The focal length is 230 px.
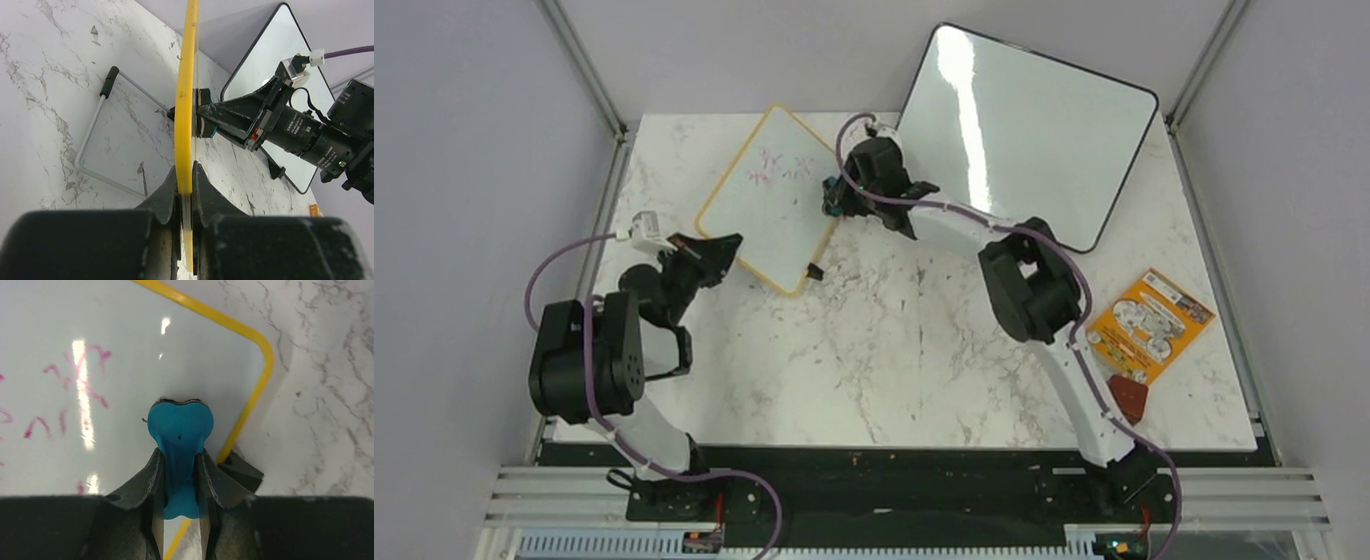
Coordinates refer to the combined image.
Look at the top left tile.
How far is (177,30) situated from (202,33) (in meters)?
0.066

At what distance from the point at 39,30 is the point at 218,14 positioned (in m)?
0.375

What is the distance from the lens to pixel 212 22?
51.5 centimetres

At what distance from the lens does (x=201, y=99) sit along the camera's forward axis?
328mm

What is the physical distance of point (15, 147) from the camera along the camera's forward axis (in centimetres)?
18.1

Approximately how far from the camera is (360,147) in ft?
0.923

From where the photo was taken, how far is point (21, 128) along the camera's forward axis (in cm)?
19.0

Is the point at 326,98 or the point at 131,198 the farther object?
the point at 326,98

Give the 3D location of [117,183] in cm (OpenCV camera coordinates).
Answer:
(-7.5, 4.4, 23.5)

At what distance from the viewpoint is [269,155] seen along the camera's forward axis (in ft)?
1.771

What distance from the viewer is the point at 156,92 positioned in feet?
1.173

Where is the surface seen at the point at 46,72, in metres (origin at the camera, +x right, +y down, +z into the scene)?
(-0.145, -0.070, 0.229)

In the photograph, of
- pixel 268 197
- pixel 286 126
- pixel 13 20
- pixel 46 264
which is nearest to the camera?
pixel 46 264

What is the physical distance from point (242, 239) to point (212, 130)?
0.991 feet

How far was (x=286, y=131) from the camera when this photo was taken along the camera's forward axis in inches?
11.86

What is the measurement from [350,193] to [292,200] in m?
0.323

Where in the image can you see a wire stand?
(89, 130)
